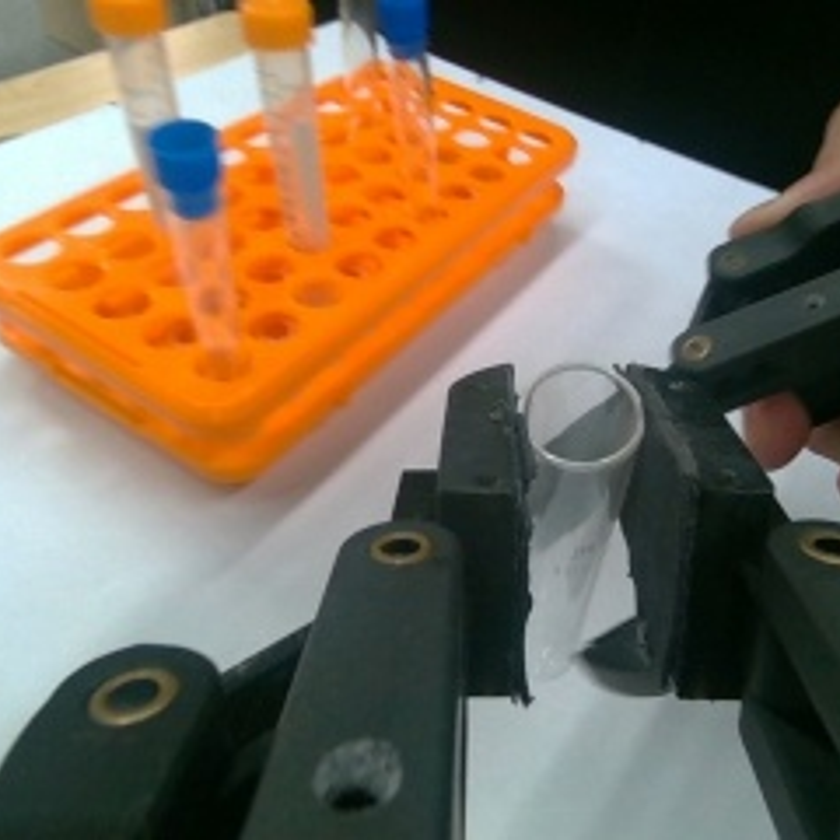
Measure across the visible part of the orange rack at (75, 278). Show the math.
Actual size ≈ 24.0 cm
Edges: (63, 384), (573, 146)
Size in pixels = √((573 − 63)² + (384 − 146)²) = 563 px
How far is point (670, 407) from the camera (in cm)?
9.7
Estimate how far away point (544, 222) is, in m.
0.40
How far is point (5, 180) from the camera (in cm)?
36.6
